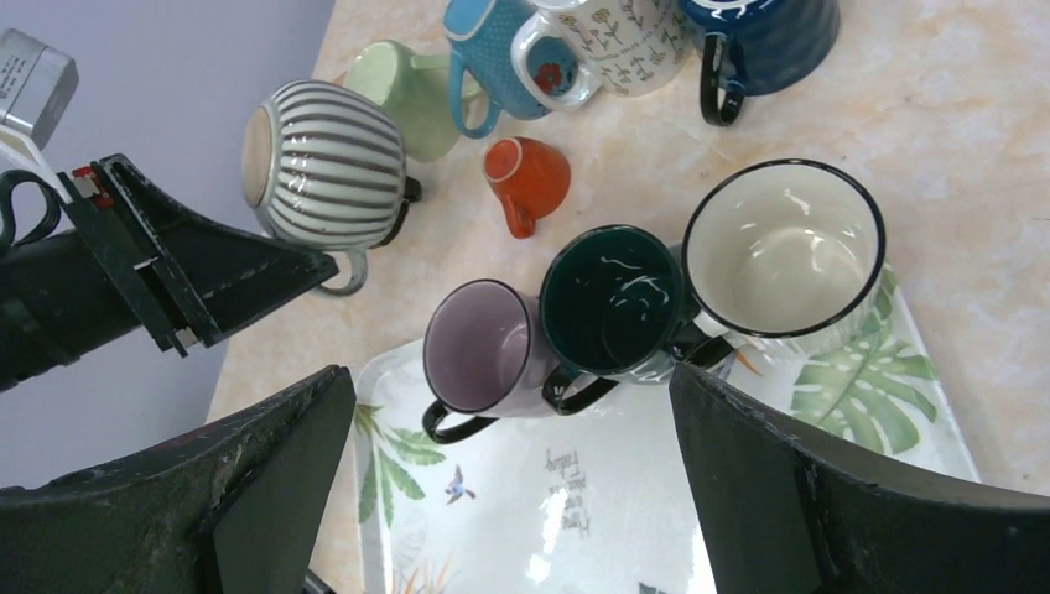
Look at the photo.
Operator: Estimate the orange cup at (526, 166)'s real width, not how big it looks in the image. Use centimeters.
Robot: 6.6 centimeters
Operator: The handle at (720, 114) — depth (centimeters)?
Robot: 37.5 centimeters
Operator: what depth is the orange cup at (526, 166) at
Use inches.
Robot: 16.2 inches
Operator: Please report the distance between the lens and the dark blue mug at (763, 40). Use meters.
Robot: 0.321 meters
